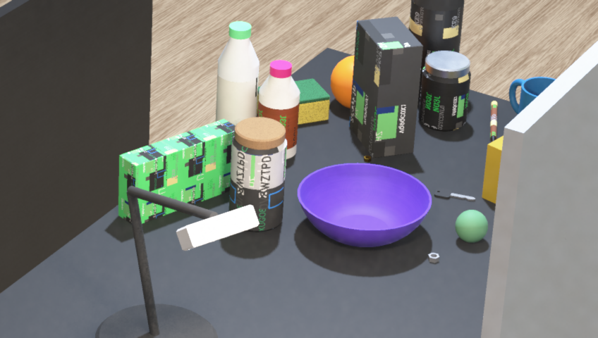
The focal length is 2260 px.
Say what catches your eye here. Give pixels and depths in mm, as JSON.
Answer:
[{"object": "pen", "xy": [493, 120], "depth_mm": 3234}, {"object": "ball", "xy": [471, 226], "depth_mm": 2924}]

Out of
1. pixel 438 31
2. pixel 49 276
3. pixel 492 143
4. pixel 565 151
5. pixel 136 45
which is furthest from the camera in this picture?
pixel 136 45

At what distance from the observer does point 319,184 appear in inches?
117.63

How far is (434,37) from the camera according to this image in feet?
10.616

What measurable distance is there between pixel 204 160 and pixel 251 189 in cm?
10.1

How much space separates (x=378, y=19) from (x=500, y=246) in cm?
99.6

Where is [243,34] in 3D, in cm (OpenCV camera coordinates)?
(-7.5, -18.3, 306.4)

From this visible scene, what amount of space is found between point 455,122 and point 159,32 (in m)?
2.005

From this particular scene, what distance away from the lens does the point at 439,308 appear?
2.808m

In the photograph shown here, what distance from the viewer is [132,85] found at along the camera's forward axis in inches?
141.70

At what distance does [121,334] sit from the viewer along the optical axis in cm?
268.4

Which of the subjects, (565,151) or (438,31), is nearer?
(565,151)

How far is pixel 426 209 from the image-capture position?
9.558ft

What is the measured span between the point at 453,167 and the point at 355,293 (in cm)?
36.5

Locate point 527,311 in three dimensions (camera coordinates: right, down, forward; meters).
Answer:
(0.231, 0.145, 2.287)

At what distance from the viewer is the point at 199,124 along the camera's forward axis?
4.748m

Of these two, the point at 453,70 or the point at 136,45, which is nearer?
the point at 453,70

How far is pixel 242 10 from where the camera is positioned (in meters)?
5.249
